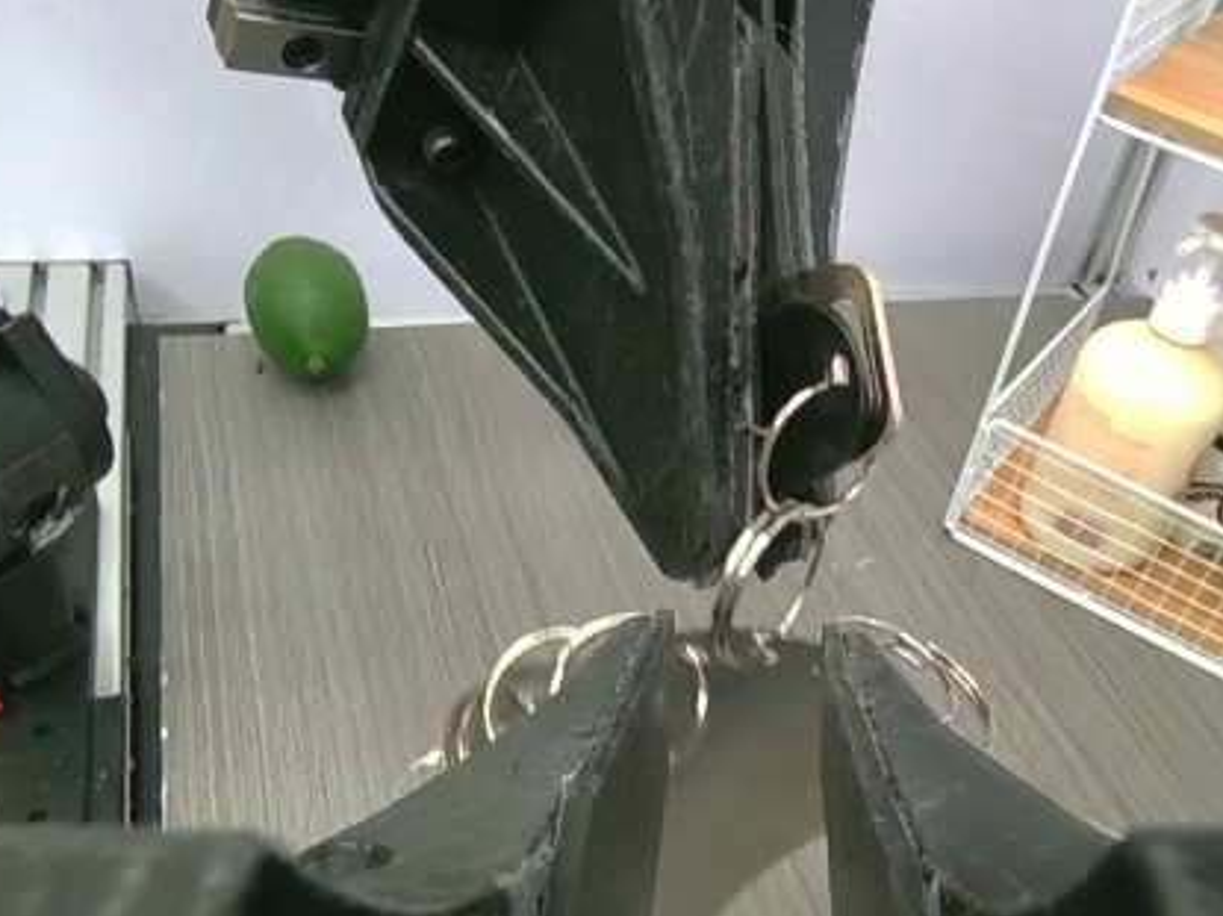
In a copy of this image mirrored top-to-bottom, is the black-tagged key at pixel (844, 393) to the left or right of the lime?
right

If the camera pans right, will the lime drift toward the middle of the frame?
no

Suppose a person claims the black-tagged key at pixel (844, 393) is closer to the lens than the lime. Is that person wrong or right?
right

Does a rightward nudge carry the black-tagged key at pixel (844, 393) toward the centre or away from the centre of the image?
away from the centre

